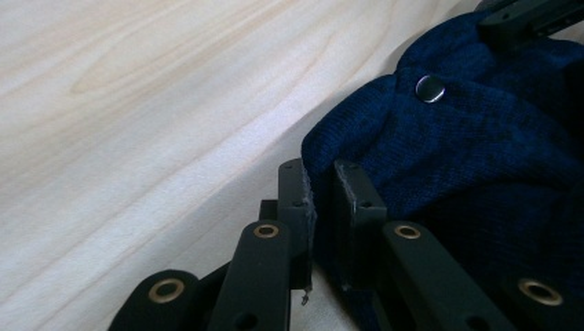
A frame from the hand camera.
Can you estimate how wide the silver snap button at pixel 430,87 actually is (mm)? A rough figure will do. 11 mm
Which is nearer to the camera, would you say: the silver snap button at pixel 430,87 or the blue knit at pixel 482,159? the blue knit
